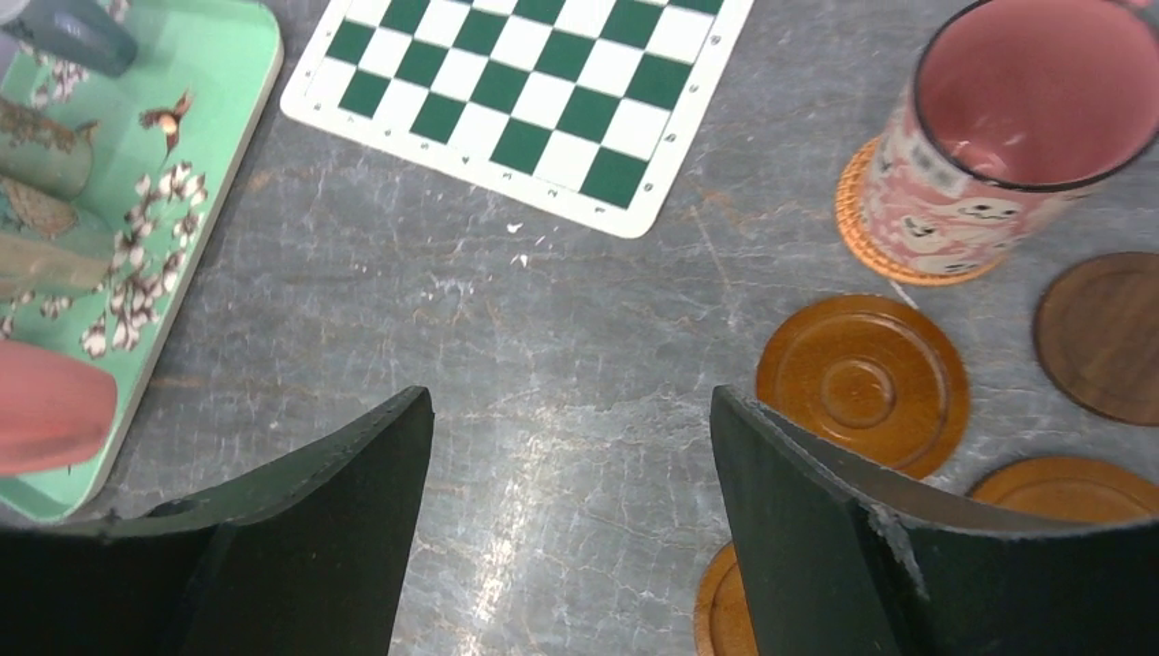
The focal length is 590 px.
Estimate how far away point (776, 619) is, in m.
0.10
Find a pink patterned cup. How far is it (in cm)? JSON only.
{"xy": [1024, 119], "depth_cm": 27.4}
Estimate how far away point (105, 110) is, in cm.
53.6
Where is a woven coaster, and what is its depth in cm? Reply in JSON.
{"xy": [846, 204], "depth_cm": 34.9}
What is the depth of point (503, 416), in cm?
38.5
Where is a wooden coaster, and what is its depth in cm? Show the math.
Pixel: (1096, 317)
Opposite edges: (1096, 257), (1096, 412)
Apparent span = 412 - 257 = 155 px
True span ≈ 8.2 cm
Distance = focal length × true span / apparent span = 590 × 8.2 / 155 = 31.2 cm
